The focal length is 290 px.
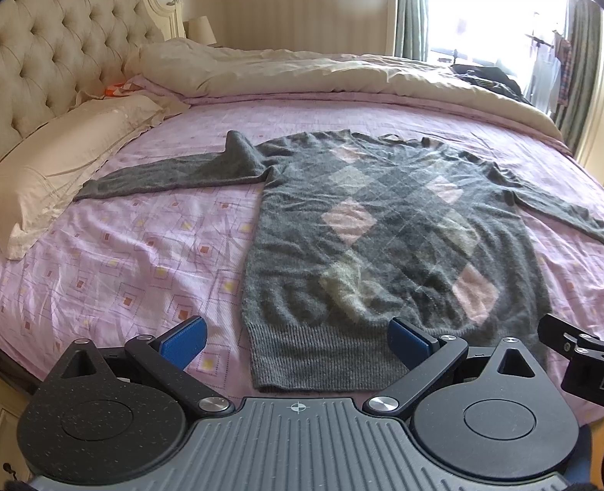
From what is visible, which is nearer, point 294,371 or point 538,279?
point 294,371

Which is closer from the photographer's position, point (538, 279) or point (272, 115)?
point (538, 279)

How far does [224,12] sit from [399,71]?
83.44 inches

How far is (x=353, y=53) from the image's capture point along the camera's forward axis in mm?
1909

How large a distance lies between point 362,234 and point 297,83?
0.688 m

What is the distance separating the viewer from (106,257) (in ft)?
1.007

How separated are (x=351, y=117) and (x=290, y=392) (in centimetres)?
66.4

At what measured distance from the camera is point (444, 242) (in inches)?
12.62

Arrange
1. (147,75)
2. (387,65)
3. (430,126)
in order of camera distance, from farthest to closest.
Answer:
(387,65)
(147,75)
(430,126)

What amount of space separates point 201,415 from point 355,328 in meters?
0.205

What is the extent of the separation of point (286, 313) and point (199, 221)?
181 mm

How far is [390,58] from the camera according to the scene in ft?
3.933

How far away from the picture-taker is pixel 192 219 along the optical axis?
362 millimetres

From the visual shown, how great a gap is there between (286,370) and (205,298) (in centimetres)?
11.2

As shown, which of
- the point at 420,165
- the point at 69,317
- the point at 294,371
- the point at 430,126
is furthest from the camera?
the point at 430,126

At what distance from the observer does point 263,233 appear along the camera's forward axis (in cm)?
32.8

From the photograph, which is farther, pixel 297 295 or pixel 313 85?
pixel 313 85

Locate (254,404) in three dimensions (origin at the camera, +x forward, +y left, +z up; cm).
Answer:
(6.0, 1.1, -3.8)

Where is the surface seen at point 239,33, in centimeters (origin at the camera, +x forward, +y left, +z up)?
(205.2, 55.5, 194.1)

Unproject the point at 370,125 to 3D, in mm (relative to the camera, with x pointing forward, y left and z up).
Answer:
(618, -160, 281)

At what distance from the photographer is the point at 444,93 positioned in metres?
0.781

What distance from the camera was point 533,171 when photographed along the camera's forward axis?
510 mm

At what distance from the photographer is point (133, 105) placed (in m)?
0.683
